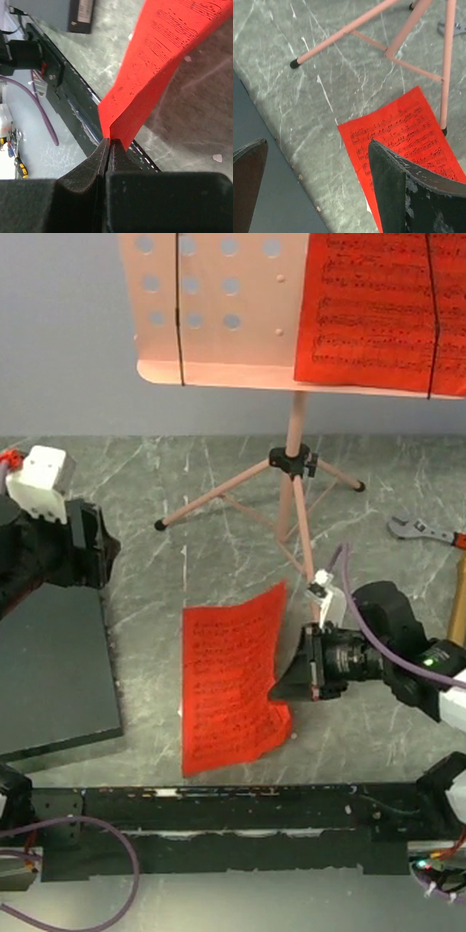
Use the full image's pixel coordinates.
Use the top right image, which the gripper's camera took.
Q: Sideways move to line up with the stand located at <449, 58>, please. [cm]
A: right: 22.2 cm
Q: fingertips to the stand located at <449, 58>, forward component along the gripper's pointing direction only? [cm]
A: 23.5 cm
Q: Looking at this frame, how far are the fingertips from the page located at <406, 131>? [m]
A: 0.332 m
